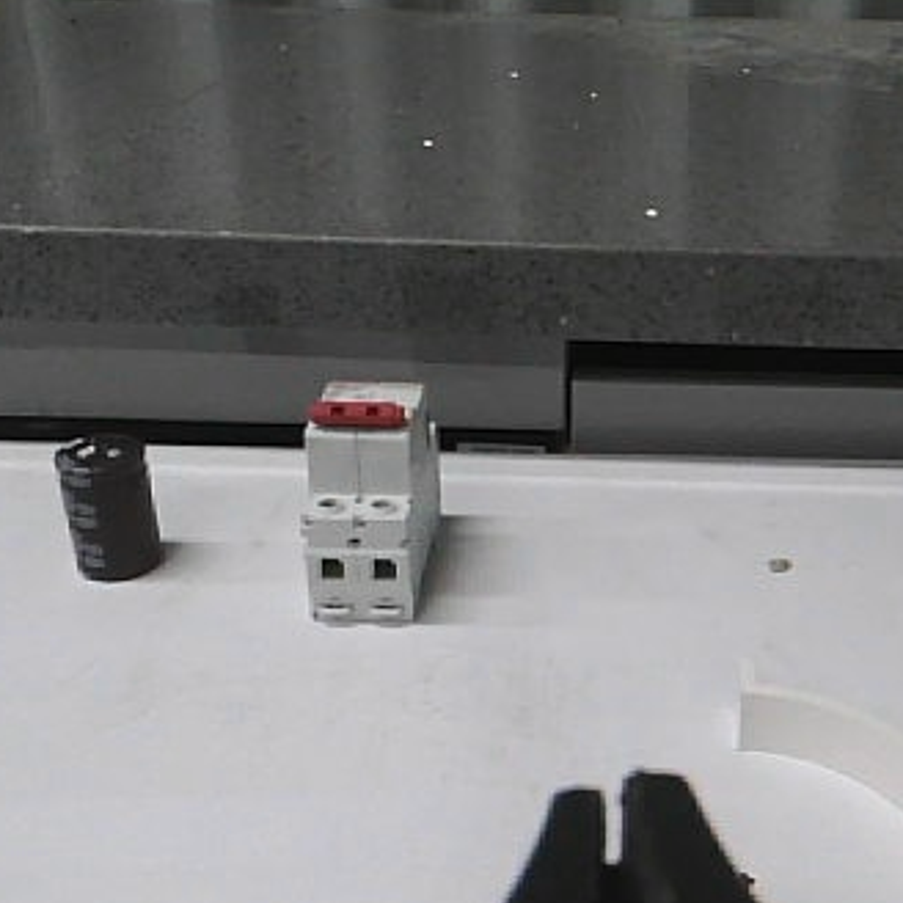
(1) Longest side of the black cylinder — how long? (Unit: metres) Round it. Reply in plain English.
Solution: close to 0.05 m
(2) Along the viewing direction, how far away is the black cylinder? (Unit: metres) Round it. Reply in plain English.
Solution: Somewhere near 0.48 m.
